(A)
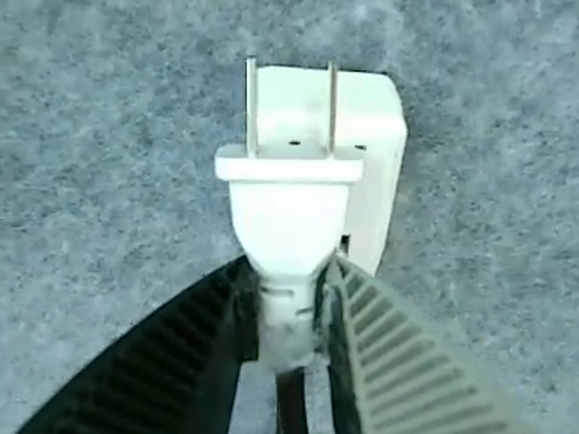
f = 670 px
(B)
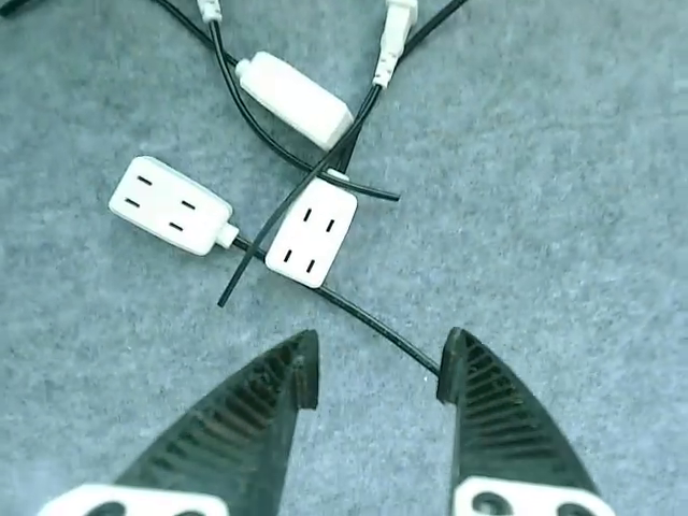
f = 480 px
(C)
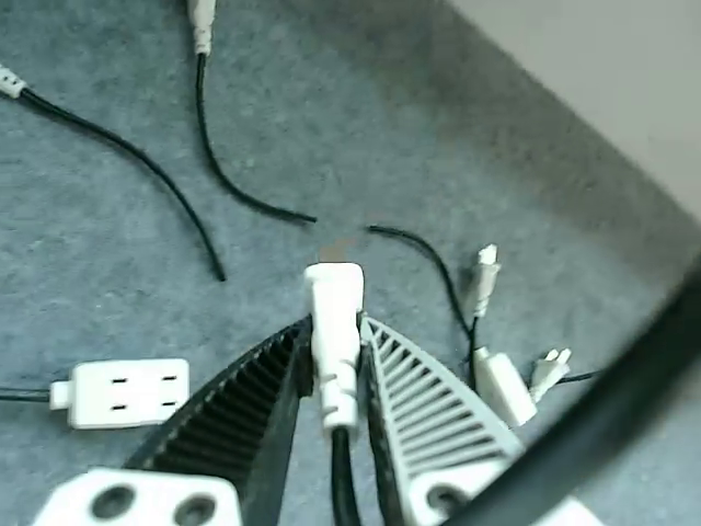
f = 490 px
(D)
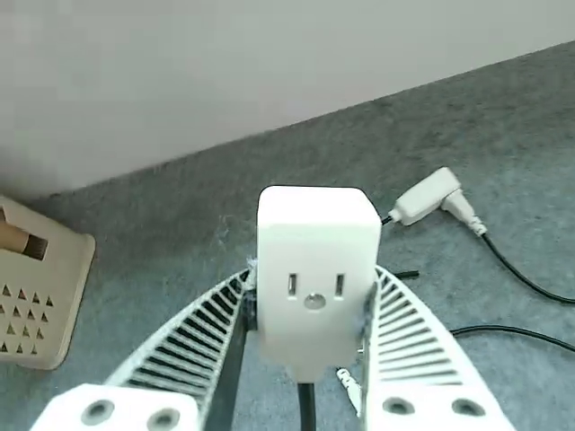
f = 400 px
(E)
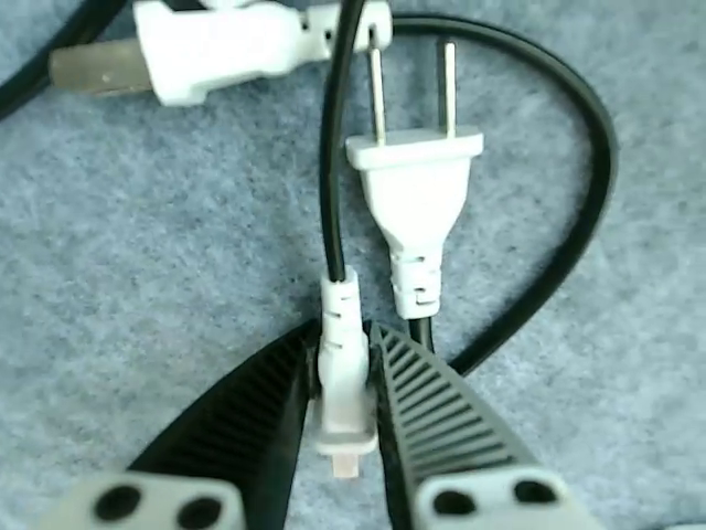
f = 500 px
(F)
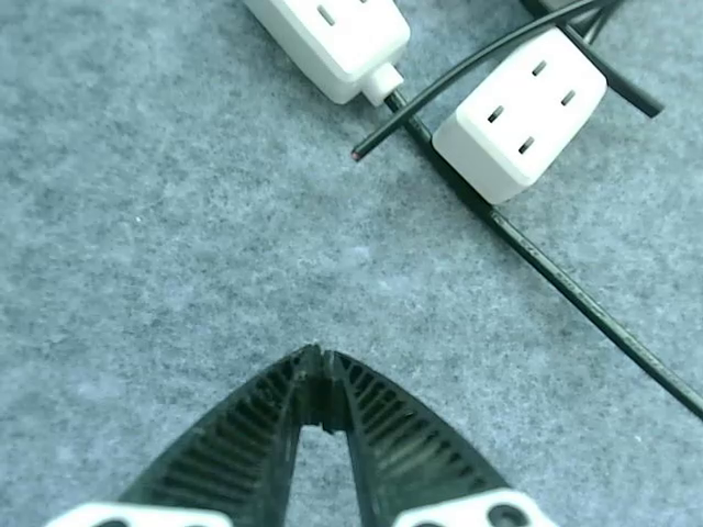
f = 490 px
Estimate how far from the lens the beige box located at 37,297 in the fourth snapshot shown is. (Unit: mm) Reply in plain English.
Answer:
I'd say 416mm.
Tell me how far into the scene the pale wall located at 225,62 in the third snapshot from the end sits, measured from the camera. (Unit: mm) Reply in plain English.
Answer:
Its depth is about 385mm.
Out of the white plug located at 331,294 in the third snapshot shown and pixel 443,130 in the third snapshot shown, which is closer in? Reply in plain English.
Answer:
That would be the white plug located at 331,294 in the third snapshot shown.
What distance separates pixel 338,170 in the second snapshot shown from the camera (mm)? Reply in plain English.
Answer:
I'd estimate 242mm.
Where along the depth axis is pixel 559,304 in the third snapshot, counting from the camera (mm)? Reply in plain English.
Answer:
Somewhere near 425mm.
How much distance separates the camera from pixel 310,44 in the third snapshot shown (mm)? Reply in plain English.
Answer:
About 328mm.
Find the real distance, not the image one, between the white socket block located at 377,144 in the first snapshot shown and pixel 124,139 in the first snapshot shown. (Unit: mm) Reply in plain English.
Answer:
Straight line: 57mm.
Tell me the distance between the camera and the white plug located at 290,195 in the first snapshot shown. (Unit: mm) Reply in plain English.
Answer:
Around 120mm.
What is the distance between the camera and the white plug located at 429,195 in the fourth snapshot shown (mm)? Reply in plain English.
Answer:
332mm.
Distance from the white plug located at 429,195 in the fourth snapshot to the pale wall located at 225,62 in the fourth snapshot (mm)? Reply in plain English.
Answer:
Somewhere around 223mm.
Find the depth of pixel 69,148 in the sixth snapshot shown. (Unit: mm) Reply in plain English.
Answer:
Approximately 140mm.
